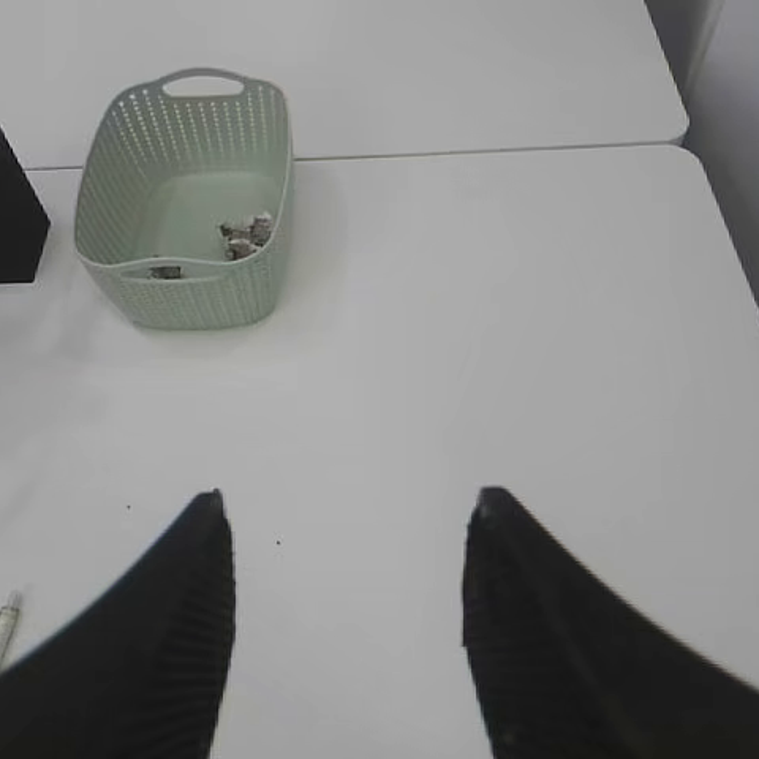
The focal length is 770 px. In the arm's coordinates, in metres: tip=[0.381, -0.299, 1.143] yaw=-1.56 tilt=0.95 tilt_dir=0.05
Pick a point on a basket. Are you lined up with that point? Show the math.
Basket: at (182, 279)
Spot straight below the gripper: (369, 719)
Error right in the image: about -0.123 m
Error up in the image: about 0.278 m
Image right, in the arm's axes = (cos(yaw), sin(yaw)) = (cos(-1.56), sin(-1.56)) = (0.011, -1.000)
Image up, in the arm's axes = (-sin(yaw), cos(yaw)) = (1.000, 0.011)
Move = error right * image right + error up * image up = -0.123 * (0.011, -1.000) + 0.278 * (1.000, 0.011) = (0.277, 0.126) m
Target = tip + move = (0.381, -0.299) + (0.277, 0.126) = (0.658, -0.173) m
Distance to move = sqrt(0.277^2 + 0.126^2) = 0.304 m
Lined up (within 0.02 m)? 0.304 >= 0.02, so no
